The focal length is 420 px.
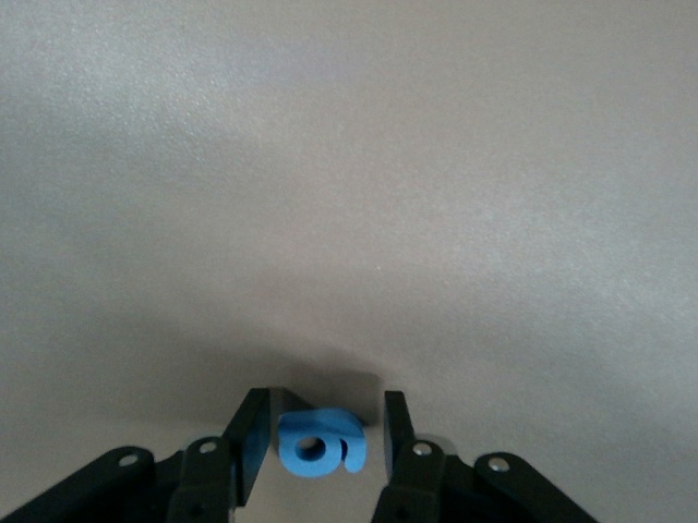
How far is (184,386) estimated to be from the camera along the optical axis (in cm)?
16.0

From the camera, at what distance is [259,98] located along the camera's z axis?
148mm

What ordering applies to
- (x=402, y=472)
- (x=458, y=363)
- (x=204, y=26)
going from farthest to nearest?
(x=458, y=363)
(x=204, y=26)
(x=402, y=472)

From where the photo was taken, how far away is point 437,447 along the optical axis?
0.118 meters

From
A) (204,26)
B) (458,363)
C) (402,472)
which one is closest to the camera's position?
(402,472)

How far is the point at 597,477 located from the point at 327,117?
18.1 cm

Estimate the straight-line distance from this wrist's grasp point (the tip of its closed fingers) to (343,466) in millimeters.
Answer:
19

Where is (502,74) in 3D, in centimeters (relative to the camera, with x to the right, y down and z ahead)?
(5.4, -6.9, 15.1)

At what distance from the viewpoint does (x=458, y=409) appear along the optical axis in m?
0.167

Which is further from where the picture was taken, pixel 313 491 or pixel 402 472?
pixel 313 491

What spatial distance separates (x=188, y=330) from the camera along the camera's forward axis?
157 millimetres

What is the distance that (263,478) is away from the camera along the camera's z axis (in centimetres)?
16.6

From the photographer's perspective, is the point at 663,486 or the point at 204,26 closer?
the point at 204,26

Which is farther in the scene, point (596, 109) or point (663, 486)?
point (663, 486)

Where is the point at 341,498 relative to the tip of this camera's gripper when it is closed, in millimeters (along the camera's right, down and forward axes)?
(6, 31, 5)

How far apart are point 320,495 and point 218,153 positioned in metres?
0.138

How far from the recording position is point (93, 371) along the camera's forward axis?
157 millimetres

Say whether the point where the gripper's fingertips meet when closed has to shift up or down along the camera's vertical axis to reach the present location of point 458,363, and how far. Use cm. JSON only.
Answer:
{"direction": "up", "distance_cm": 2.4}

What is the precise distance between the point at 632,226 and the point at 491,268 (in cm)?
5.7

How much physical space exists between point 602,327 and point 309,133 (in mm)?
135

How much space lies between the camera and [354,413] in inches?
6.45

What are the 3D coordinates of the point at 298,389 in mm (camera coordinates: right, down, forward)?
(-21, 47, 162)

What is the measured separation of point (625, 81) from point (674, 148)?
0.032 meters

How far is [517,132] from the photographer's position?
154 mm

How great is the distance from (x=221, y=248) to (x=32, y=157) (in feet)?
0.237

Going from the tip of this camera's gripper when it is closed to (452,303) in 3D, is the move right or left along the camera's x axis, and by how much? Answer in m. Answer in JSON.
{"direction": "right", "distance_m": 0.048}

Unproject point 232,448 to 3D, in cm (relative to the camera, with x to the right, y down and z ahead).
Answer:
(-3.5, 5.4, 12.4)
